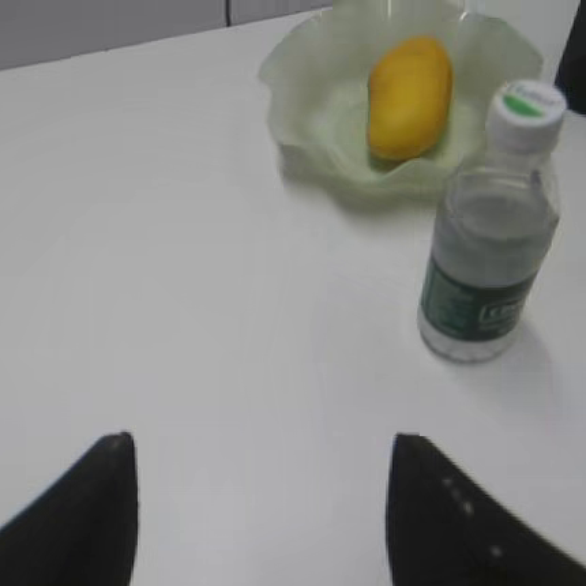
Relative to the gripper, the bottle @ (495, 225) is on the right.
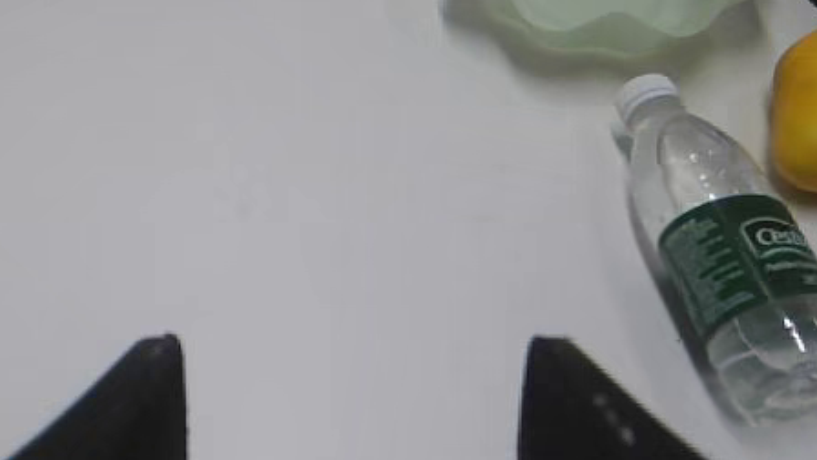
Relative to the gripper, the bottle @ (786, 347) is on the right.
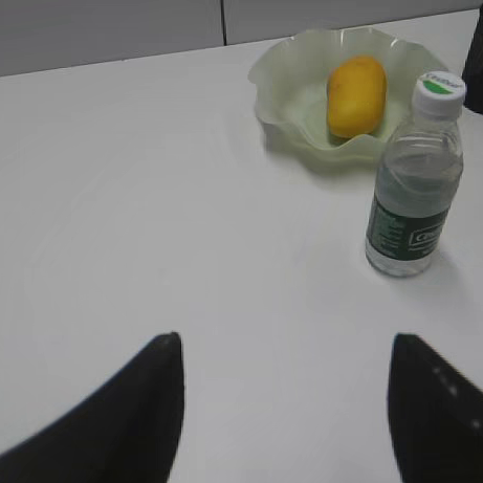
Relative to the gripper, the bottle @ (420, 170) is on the right.
